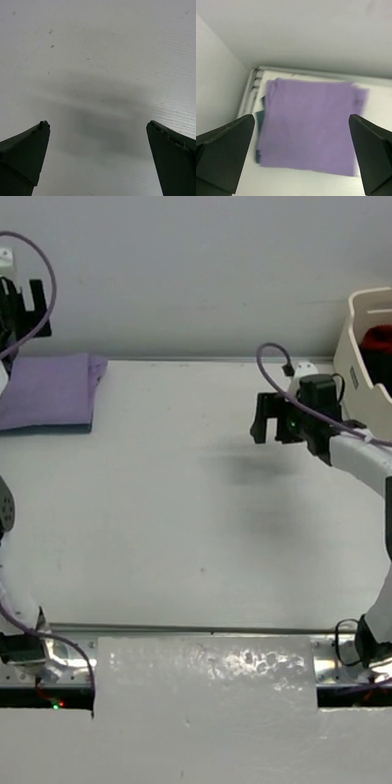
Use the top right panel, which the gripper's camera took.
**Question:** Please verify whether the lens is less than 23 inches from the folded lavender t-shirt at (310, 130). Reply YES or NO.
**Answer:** YES

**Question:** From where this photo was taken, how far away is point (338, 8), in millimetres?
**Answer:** 293 millimetres

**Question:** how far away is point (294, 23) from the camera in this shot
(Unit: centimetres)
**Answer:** 35.1 centimetres

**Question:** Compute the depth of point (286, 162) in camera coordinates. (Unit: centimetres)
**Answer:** 36.4 centimetres

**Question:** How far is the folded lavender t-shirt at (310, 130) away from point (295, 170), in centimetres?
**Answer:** 11.0 centimetres

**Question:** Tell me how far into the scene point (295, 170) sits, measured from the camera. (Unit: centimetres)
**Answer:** 39.4 centimetres

